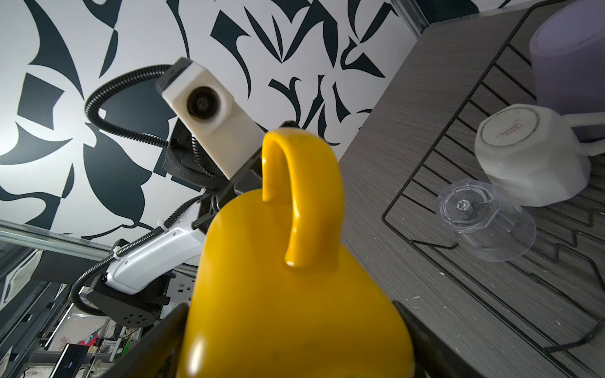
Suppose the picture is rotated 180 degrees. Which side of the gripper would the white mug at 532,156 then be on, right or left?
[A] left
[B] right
A
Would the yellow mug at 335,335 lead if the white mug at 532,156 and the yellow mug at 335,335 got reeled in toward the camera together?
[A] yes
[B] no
A
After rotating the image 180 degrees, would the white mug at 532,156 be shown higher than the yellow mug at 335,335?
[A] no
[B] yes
A
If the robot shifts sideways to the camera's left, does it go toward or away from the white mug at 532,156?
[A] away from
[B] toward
A
